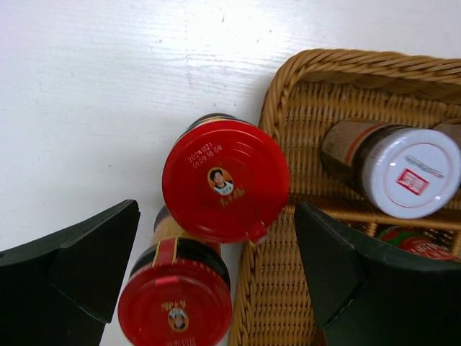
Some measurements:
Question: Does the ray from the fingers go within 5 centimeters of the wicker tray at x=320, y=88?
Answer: no

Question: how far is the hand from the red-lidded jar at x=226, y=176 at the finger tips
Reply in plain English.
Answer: Approximately 1.9 centimeters.

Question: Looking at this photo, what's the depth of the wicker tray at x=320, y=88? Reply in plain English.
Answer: It's 25.8 centimeters away.

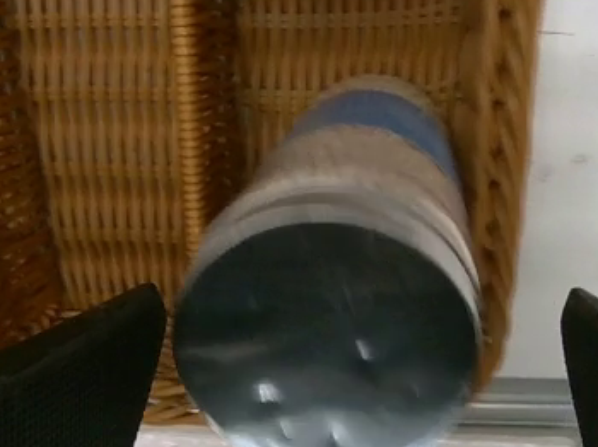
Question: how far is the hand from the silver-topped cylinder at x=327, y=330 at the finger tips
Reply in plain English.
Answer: Approximately 3.1 centimeters.

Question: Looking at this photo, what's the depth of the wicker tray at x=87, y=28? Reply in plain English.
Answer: It's 24.6 centimeters away.

